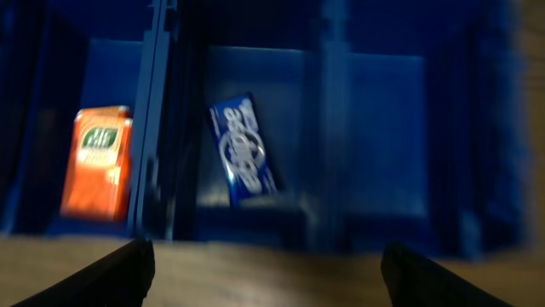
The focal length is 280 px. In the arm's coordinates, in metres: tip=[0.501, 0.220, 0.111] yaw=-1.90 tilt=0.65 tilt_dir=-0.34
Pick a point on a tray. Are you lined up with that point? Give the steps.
Tray: at (247, 72)
Going straight down, the gripper lands at: (271, 219)
Gap right in the image ~ -0.022 m
Gap up in the image ~ 0.117 m
Image right, in the arm's axes = (cos(yaw), sin(yaw)) = (cos(-1.90), sin(-1.90)) = (-0.323, -0.946)
Image up, in the arm's axes = (-sin(yaw), cos(yaw)) = (0.946, -0.323)
Move = gap right * image right + gap up * image up = -0.022 * (-0.323, -0.946) + 0.117 * (0.946, -0.323) = (0.118, -0.017) m
Goal = tip + move = (0.501, 0.220) + (0.118, -0.017) = (0.619, 0.203) m
Distance to move = sqrt(0.118**2 + (-0.017)**2) = 0.119 m
Lined up (within 0.02 m)? 0.119 >= 0.02, so no
